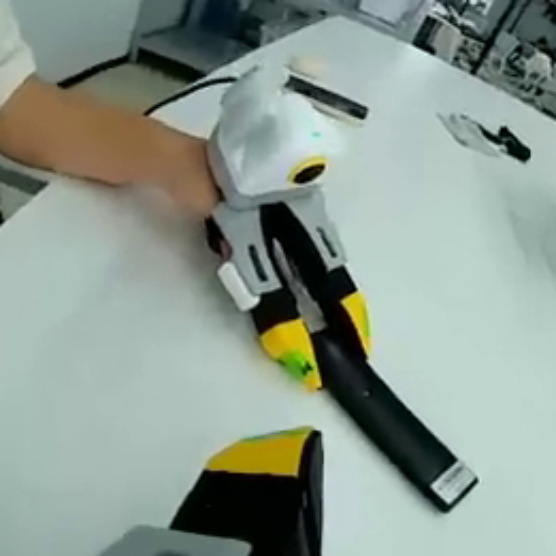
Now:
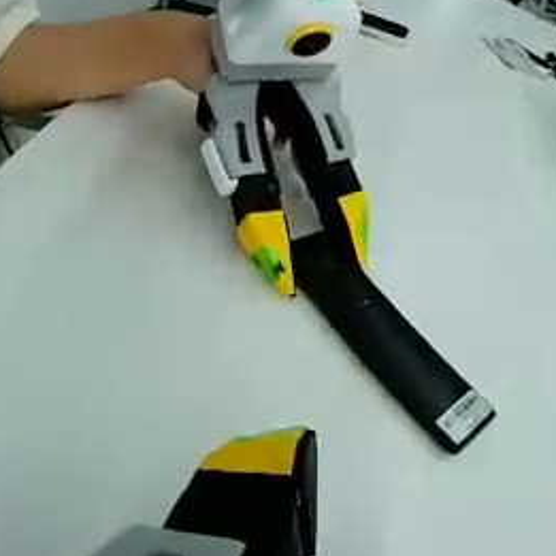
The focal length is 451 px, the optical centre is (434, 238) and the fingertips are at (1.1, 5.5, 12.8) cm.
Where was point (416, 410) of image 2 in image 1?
[413, 476]
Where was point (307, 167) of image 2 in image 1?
[307, 274]
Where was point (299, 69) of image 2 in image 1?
[293, 191]
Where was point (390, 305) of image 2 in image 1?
[388, 392]
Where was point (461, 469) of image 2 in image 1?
[451, 527]
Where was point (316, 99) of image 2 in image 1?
[307, 214]
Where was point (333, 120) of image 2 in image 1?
[324, 232]
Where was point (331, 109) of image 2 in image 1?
[321, 222]
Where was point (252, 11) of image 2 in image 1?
[254, 147]
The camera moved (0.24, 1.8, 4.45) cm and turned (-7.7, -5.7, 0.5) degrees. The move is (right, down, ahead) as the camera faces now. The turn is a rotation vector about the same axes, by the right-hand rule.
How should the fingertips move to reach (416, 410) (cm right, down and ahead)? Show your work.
Same point in image 1: (413, 476)
Lens distortion: too large to triangulate
Depth: about 21.3 cm
Right of the camera: about -0.9 cm
Down from the camera: about 8.6 cm
From the fingertips = (right, down, depth) - fingertips = (-0.9, 8.6, 21.3) - (1.1, 5.5, 12.8) = (-2.0, 3.1, 8.5) cm
Would the fingertips close on that exact spot? no
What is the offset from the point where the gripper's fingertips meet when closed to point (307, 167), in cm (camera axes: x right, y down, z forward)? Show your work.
Same point in image 1: (307, 274)
Lens distortion: too large to triangulate
Depth: about 27.9 cm
Right of the camera: about -8.2 cm
Down from the camera: about -4.6 cm
From the fingertips = (right, down, depth) - fingertips = (-8.2, -4.6, 27.9) - (1.1, 5.5, 12.8) = (-9.3, -10.1, 15.1) cm
Would the fingertips close on that exact spot? no
